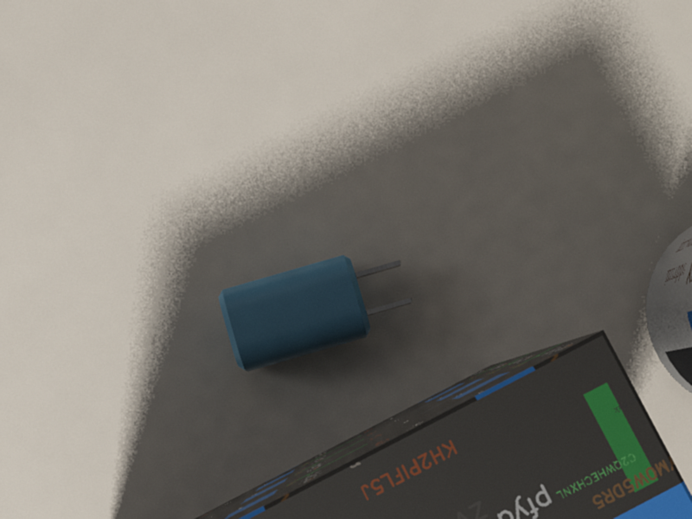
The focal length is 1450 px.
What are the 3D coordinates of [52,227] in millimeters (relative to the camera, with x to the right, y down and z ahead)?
(-99, -11, 487)

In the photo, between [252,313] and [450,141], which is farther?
[450,141]

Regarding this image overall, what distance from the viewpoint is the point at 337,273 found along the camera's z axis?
0.458m

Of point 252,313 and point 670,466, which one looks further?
point 252,313

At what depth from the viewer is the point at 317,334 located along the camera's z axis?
457 millimetres

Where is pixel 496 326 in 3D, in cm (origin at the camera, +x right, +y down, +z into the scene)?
(5.0, 2.2, 48.4)

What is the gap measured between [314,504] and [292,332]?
19.1cm

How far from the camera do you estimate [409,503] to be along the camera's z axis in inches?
10.52

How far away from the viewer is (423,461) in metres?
0.268

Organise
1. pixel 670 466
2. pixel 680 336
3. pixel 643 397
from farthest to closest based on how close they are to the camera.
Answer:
pixel 643 397, pixel 680 336, pixel 670 466

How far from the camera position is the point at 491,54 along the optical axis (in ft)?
1.619

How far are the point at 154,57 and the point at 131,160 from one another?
0.119 feet

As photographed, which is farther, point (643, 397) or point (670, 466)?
point (643, 397)

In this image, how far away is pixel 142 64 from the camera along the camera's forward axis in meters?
0.493

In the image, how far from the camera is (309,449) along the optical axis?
0.480 m

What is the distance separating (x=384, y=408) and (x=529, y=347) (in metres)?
0.053

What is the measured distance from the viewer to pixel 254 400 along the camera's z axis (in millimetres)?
481

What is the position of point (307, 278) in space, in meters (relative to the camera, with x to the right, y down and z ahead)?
(-0.012, 0.006, 0.459)

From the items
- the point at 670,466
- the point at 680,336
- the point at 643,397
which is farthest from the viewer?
the point at 643,397

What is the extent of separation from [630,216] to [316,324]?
0.115m

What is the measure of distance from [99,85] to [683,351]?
0.212 m

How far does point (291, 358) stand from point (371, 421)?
3.5 centimetres

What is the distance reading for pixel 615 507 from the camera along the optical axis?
267 millimetres
